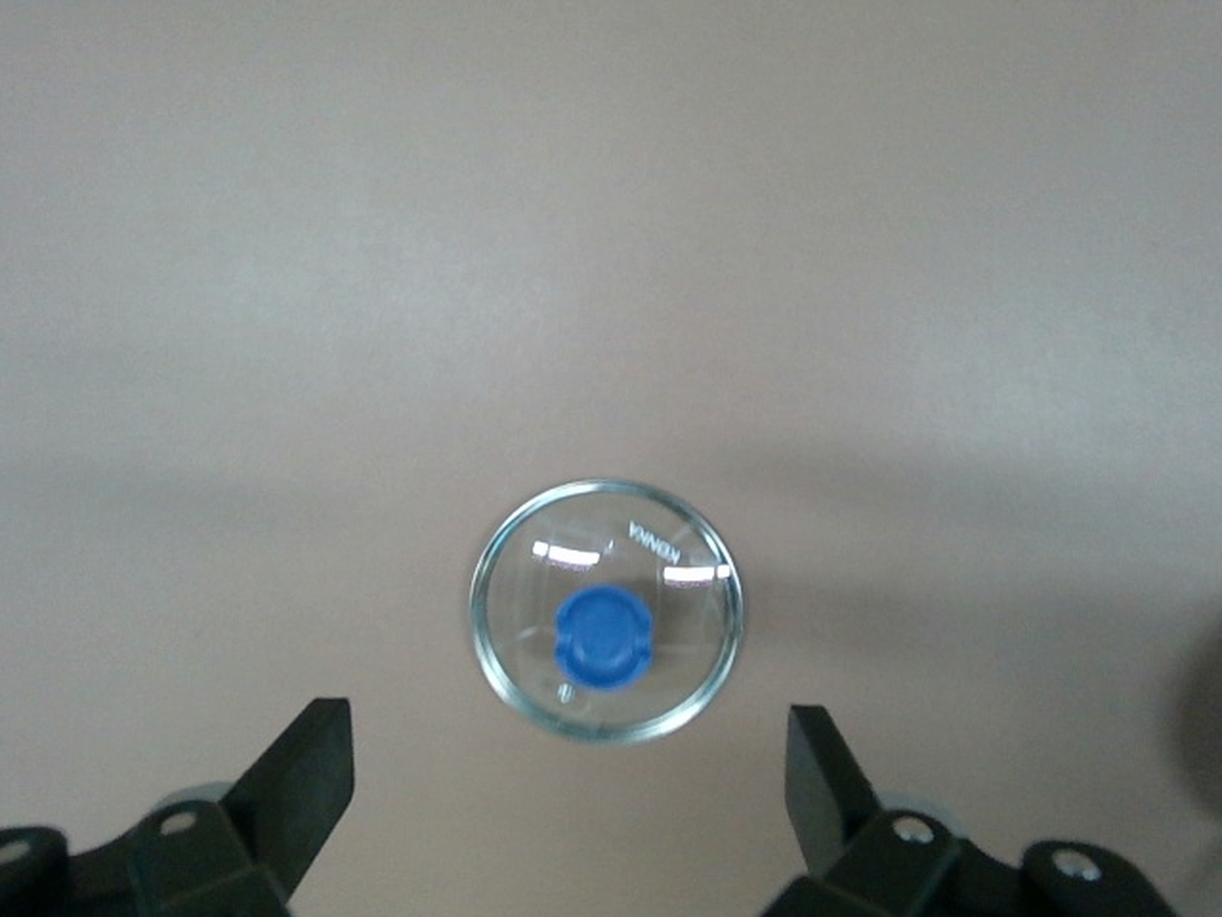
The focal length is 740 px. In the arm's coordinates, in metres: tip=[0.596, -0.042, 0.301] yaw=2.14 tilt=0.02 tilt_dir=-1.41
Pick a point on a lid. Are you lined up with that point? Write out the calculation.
Lid: pixel (604, 591)
Where the gripper would land: (611, 527)
Offset right in the picture ≈ -0.004 m
Offset up in the picture ≈ -0.030 m
Picture right, in the arm's axes = (cos(yaw), sin(yaw)) = (cos(2.14), sin(2.14)) = (-0.539, 0.842)
Picture up, in the arm's axes = (-sin(yaw), cos(yaw)) = (-0.842, -0.539)
Move = offset right × picture right + offset up × picture up = -0.004 × (-0.539, 0.842) + (-0.030) × (-0.842, -0.539) = (0.027, 0.013) m
New position = tip + move = (0.596, -0.042) + (0.027, 0.013) = (0.623, -0.029) m
Length of the move = √(0.027² + 0.013²) = 0.030 m
Lined up (within 0.02 m)? 0.030 ≥ 0.02, so no
